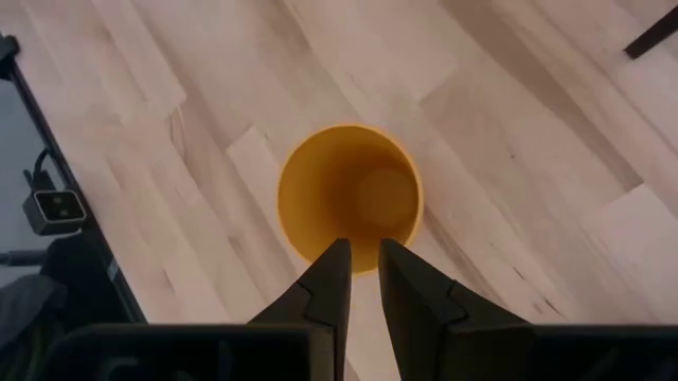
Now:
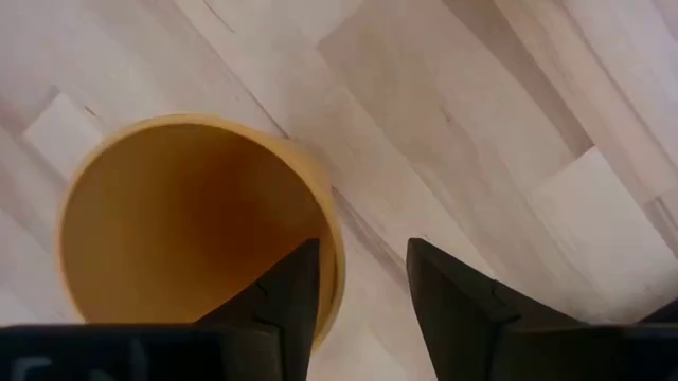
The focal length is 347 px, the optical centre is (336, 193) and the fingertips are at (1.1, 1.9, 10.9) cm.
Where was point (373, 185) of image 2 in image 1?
[452, 201]
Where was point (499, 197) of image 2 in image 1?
[556, 218]
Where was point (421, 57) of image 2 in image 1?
[495, 113]
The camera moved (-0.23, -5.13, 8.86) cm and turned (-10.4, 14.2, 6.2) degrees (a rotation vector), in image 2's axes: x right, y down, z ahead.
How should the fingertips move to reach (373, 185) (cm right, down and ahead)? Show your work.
Match in image 1: (452, 201)
Lens distortion: small
Without the rotation = (452, 201) rotated by (10.4, -14.2, -6.2) degrees = (360, 131)
Shift in y = 131 - 185 = -54 px
Pixels from centre = 131 - 193 = -62 px
Depth = (focal length * move down - pixels from centre * move ahead) / shift = (347 * (-5.13) - (-62) * 8.86) / (-54) = (-1780.11 - (-549.32)) / (-54) = -1230.79 / (-54) = 22.8 cm
Right of the camera = (x - centre x) * depth / focal length = (373 - 336) * 22.8 / 347 = 2.4 cm
Down from the camera = (y - centre y) * depth / focal length = (185 - 193) * 22.8 / 347 = -0.5 cm
Offset = (right, down, depth) - fingertips = (2.4, -0.5, 22.8) - (1.1, 1.9, 10.9) = (1.3, -2.4, 11.9) cm
Between the fingers? no
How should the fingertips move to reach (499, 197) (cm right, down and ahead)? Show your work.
Match in image 1: (556, 218)
Lens distortion: small
Without the rotation = (556, 218) rotated by (10.4, -14.2, -6.2) degrees = (449, 138)
Shift in y = 138 - 197 = -59 px
Pixels from centre = 138 - 193 = -55 px
Depth = (focal length * move down - pixels from centre * move ahead) / shift = (347 * (-5.13) - (-55) * 8.86) / (-59) = (-1780.11 - (-487.3)) / (-59) = -1292.81 / (-59) = 21.9 cm
Right of the camera = (x - centre x) * depth / focal length = (499 - 336) * 21.9 / 347 = 10.3 cm
Down from the camera = (y - centre y) * depth / focal length = (197 - 193) * 21.9 / 347 = 0.3 cm
Offset = (right, down, depth) - fingertips = (10.3, 0.3, 21.9) - (1.1, 1.9, 10.9) = (9.2, -1.6, 11.0) cm
Between the fingers? no
